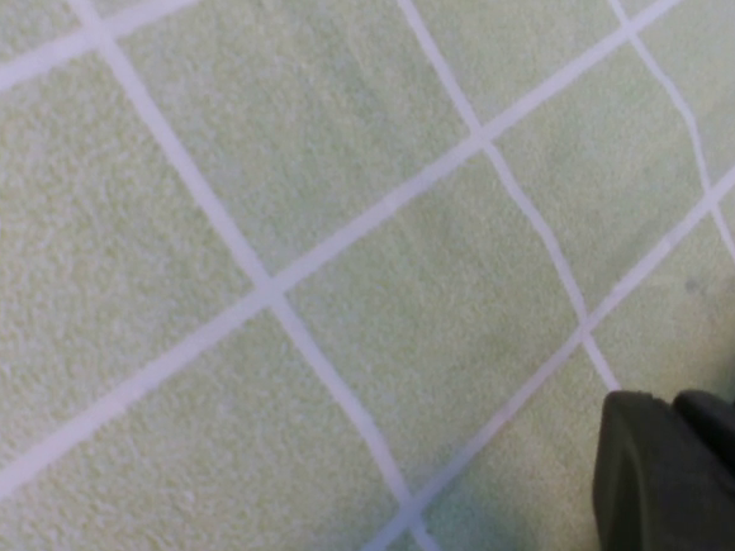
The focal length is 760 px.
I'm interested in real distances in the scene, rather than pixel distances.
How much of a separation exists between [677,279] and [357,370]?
0.247ft

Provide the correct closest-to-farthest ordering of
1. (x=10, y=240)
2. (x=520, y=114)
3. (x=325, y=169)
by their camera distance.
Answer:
(x=10, y=240)
(x=325, y=169)
(x=520, y=114)

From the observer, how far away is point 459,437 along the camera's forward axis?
0.118 meters

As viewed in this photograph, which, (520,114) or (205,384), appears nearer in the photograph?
(205,384)

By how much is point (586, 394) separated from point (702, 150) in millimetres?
60

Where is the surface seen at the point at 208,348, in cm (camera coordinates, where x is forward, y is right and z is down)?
(9.9, -2.1, 1.0)

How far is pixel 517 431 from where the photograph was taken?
0.409ft

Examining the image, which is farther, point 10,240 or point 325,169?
point 325,169

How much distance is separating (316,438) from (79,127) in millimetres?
51

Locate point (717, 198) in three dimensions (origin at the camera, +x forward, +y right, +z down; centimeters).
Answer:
(15.9, 7.2, -1.6)

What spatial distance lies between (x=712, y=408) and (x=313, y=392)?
2.14 inches

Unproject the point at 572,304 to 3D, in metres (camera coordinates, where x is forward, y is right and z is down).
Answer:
(0.134, 0.036, 0.005)

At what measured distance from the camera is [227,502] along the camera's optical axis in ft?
0.319

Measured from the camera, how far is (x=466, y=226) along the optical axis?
0.405 ft

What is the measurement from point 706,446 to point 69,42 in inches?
3.62

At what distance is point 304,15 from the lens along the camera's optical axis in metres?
0.114

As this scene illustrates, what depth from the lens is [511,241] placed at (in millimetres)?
128

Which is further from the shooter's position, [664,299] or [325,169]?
[664,299]

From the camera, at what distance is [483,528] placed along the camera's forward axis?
11.9cm

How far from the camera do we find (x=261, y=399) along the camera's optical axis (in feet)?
0.334

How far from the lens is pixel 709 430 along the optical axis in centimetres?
9.6

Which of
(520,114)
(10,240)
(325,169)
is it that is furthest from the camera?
(520,114)
